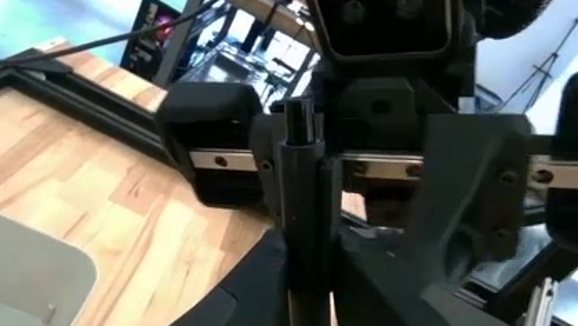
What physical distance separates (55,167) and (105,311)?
0.18 metres

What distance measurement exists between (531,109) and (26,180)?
4.58 meters

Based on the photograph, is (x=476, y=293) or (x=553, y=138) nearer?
(x=553, y=138)

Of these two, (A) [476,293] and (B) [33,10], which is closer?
(A) [476,293]

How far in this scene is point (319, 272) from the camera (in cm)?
9.7

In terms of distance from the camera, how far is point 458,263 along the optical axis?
13.6cm

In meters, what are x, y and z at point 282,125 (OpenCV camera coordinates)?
(-0.003, -0.013, 0.151)

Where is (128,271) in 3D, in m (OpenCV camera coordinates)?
(-0.148, 0.100, 0.403)

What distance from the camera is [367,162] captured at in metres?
0.17

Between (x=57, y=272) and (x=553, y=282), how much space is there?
1.952ft

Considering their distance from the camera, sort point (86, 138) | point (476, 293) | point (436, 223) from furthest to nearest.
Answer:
point (476, 293) > point (86, 138) > point (436, 223)

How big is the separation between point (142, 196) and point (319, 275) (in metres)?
0.43

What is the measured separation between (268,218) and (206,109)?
16.50 inches

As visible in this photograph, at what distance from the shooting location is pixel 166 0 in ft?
7.53

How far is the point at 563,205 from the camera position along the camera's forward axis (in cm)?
16.0

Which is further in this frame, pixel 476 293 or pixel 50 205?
pixel 476 293

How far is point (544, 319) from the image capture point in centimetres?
59.2

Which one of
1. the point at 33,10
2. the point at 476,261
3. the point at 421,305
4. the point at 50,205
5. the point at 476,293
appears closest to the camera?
the point at 421,305

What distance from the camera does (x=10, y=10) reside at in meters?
2.40

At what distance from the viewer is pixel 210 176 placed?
0.661 feet

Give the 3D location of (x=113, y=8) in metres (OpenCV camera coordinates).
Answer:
(-1.249, -1.093, 3.128)

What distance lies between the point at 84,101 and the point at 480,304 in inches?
23.94

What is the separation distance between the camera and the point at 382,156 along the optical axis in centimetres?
16.5
